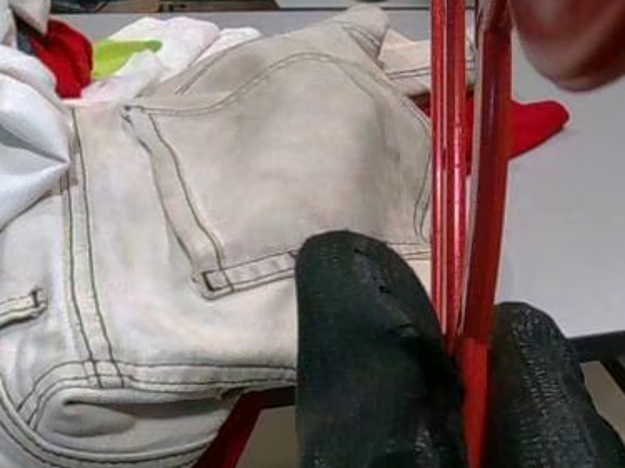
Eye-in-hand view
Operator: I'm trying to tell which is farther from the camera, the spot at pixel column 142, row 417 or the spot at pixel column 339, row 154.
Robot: the spot at pixel column 339, row 154
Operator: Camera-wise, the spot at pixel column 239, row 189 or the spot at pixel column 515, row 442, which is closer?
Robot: the spot at pixel column 515, row 442
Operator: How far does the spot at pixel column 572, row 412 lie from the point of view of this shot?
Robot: 6.4 cm
